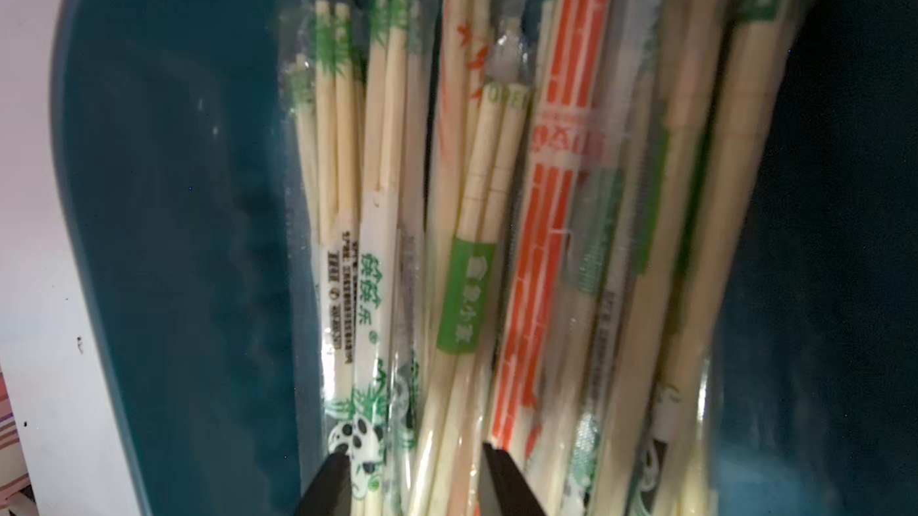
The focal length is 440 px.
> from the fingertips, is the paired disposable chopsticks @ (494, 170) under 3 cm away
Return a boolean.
False
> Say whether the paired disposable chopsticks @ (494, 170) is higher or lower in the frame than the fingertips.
Higher
